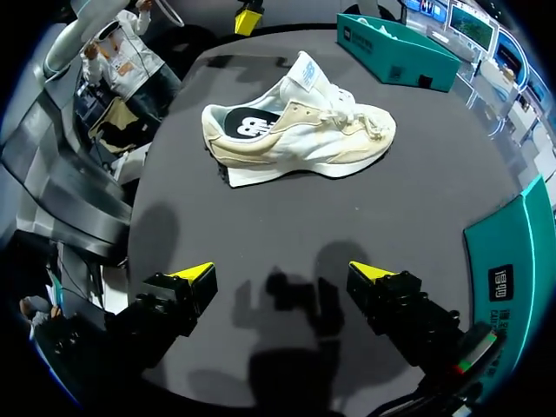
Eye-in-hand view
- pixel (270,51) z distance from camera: 511 mm
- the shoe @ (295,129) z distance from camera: 198 mm
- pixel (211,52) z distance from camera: 637 mm
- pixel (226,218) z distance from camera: 261 mm
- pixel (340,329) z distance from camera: 177 mm
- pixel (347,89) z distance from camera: 355 mm
